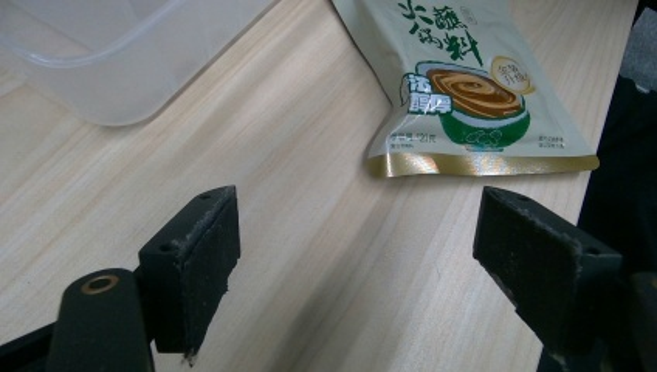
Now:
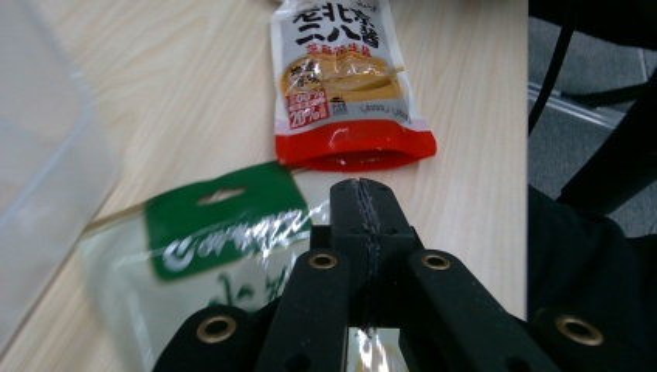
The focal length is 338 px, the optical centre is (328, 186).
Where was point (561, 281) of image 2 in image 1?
[636, 125]
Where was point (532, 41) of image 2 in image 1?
[632, 34]
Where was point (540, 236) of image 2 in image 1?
[624, 95]
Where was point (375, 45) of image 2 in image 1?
out of view
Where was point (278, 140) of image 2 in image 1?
out of view
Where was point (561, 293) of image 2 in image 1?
[633, 132]
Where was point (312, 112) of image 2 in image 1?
out of view
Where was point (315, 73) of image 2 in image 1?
out of view
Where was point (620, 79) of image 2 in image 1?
out of view
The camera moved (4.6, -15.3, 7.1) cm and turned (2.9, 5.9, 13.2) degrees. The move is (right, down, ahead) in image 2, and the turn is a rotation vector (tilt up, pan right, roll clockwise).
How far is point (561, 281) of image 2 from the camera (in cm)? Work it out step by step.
Same point in image 1: (636, 125)
Lens distortion: small
Without the rotation = (636, 125) rotated by (-2.9, -5.9, -13.2) degrees = (557, 88)
Shift in y = 88 - 281 = -193 px
Pixels from centre = 88 - 186 = -98 px
Depth = (focal length * move down - pixels from centre * move ahead) / shift = (338 * (-15.3) - (-98) * 7.1) / (-193) = (-5171.4 - (-695.8)) / (-193) = -4475.6 / (-193) = 23.2 cm
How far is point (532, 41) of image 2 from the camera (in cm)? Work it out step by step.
Same point in image 1: (632, 34)
Lens distortion: small
Without the rotation = (632, 34) rotated by (-2.9, -5.9, -13.2) degrees = (533, 10)
Shift in y = 10 - 41 = -31 px
Pixels from centre = 10 - 186 = -176 px
Depth = (focal length * move down - pixels from centre * move ahead) / shift = (338 * (-15.3) - (-176) * 7.1) / (-31) = (-5171.4 - (-1249.6)) / (-31) = -3921.8 / (-31) = 126.5 cm
